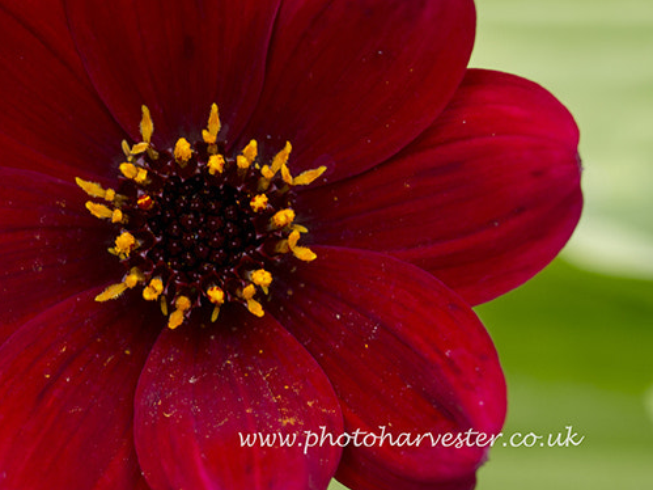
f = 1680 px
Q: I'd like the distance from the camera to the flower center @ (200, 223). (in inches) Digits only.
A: 7.1
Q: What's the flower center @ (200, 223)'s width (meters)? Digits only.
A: 0.023
